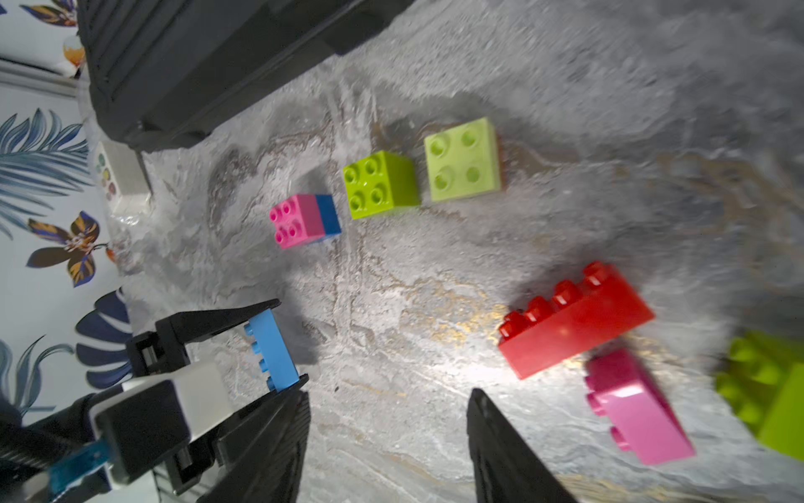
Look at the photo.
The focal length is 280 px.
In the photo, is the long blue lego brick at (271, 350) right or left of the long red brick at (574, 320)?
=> left
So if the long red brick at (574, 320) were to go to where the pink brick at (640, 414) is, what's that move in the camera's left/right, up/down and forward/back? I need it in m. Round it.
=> right: 0.02 m / down: 0.03 m / back: 0.01 m
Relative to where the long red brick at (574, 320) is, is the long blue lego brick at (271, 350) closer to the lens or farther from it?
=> farther
